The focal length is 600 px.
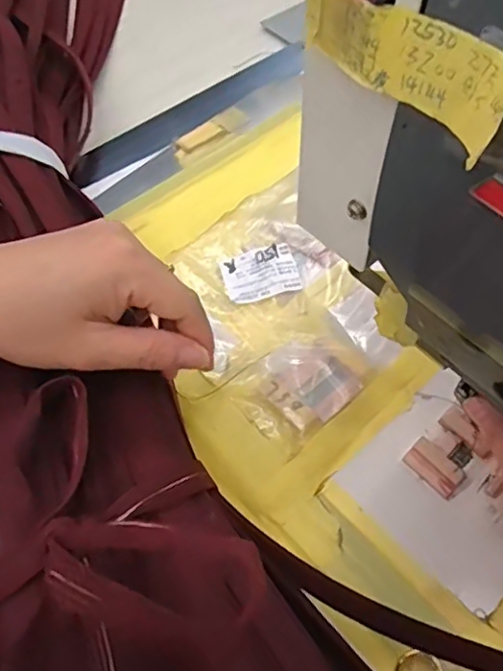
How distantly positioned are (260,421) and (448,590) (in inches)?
5.15

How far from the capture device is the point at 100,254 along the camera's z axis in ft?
0.831

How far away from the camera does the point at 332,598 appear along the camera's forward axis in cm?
26.2

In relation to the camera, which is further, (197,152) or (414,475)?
(197,152)

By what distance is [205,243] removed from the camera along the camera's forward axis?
42.2 cm

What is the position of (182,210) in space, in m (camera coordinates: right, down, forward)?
(-0.050, -0.092, 0.441)

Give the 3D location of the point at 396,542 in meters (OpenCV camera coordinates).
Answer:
(0.077, 0.109, 0.312)

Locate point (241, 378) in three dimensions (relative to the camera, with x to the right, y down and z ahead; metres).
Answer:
(-0.005, 0.025, 0.351)

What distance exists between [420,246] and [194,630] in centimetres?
16.6

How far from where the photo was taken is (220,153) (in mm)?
471

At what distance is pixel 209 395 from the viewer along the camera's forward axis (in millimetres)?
348

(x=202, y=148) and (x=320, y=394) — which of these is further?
(x=202, y=148)

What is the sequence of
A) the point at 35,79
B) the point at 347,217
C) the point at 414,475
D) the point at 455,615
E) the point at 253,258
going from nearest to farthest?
the point at 347,217, the point at 455,615, the point at 414,475, the point at 253,258, the point at 35,79

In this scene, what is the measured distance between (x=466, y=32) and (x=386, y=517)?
0.244 metres

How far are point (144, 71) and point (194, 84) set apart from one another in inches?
1.84

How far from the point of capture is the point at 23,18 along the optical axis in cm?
58.5

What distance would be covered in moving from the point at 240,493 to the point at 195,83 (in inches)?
15.85

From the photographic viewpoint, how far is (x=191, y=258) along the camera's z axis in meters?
0.415

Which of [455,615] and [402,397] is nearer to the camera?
[455,615]

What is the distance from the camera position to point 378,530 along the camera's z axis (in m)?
0.315

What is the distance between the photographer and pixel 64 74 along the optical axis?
20.61 inches

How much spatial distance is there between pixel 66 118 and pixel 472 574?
42.4cm

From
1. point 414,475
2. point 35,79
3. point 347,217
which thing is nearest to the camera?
point 347,217
